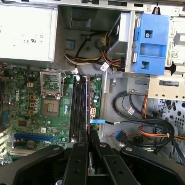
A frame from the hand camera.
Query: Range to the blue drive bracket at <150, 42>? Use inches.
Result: Around 8.2 in.
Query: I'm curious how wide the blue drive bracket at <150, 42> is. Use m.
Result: My estimate is 0.046 m.
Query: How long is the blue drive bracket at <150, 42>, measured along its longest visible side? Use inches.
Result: 3.2 in or so.
